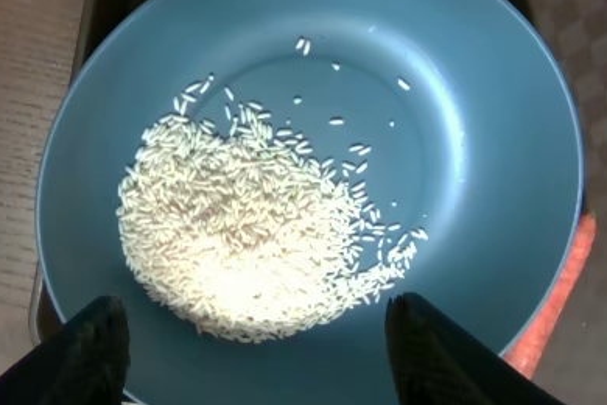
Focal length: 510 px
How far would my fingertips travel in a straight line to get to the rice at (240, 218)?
5.1 inches
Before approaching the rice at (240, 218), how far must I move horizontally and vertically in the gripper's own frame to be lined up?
0.3 inches to the left / 2.3 inches down
